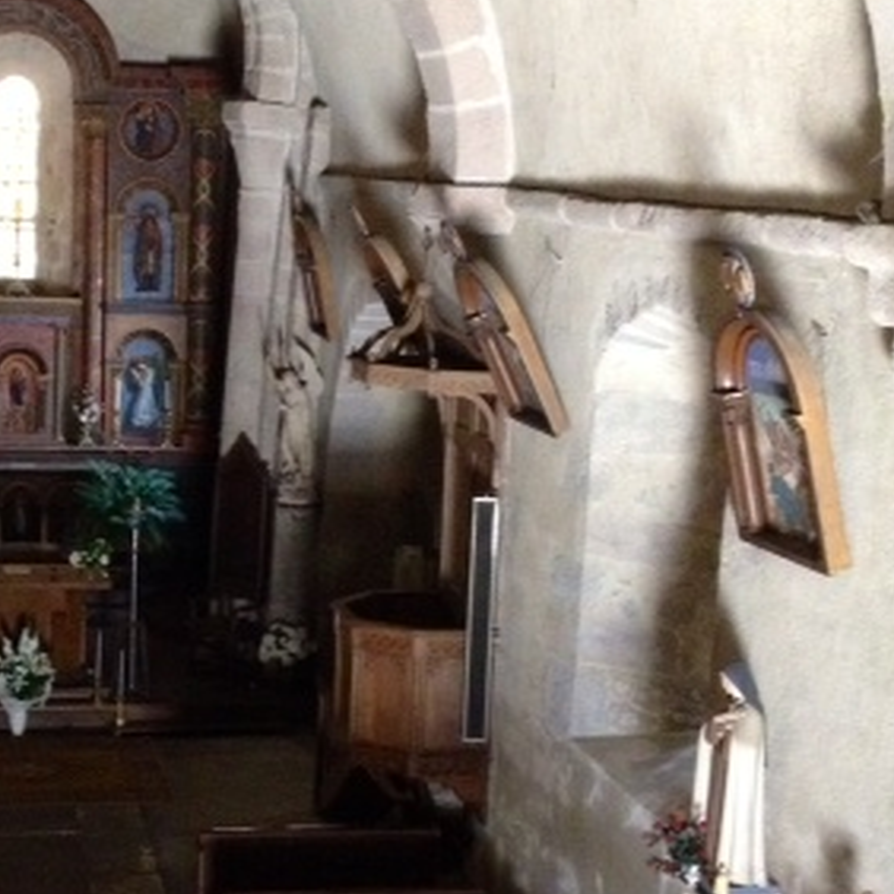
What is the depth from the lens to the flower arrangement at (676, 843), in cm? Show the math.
Edge pixels: (680, 810), (681, 881)
Physical span parallel to the image plane ≈ 25.8 cm
Span in pixels = √((681 - 680)² + (881 - 810)²) = 71 px
Focal length ≈ 2040 px
Depth = focal length × physical span / span in pixels = 2040 × 25.8 / 71 = 741.3 cm
